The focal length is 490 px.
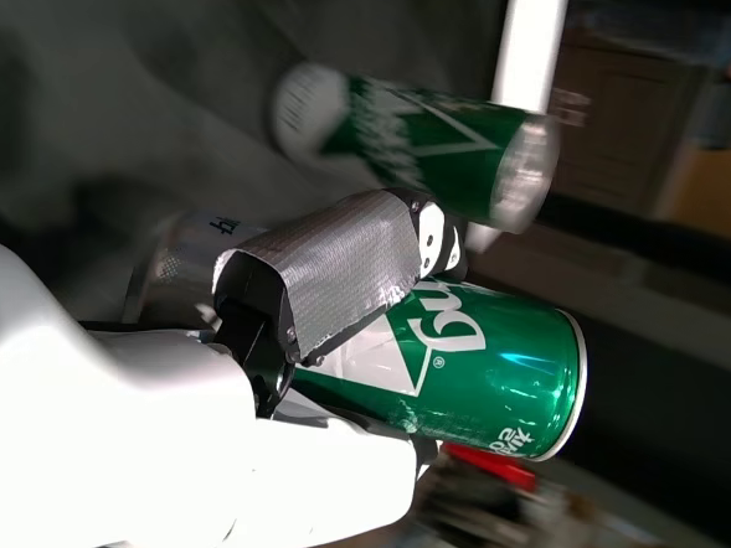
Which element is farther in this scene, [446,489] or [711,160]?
[711,160]

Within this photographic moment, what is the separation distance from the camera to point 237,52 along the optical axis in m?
0.218

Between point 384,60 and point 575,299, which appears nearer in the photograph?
point 384,60

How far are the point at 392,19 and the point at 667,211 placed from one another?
2259 millimetres

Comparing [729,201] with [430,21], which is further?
[729,201]

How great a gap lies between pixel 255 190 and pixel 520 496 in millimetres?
1217

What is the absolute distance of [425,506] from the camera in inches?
47.10

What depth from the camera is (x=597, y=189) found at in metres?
1.759

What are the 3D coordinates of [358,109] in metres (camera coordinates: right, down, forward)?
(-0.003, -0.074, 0.219)

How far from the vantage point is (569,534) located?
338.6cm

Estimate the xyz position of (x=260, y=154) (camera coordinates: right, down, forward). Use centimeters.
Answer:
(-5.5, -6.2, 25.1)

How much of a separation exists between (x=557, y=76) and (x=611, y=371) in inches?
54.67

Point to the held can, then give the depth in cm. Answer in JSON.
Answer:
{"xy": [480, 366], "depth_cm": 13.6}

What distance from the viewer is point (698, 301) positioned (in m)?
1.812

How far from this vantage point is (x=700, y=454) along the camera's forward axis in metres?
2.237

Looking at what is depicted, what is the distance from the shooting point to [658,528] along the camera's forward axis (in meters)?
2.463

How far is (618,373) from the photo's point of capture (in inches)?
89.18

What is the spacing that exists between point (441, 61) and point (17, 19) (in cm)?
29.3
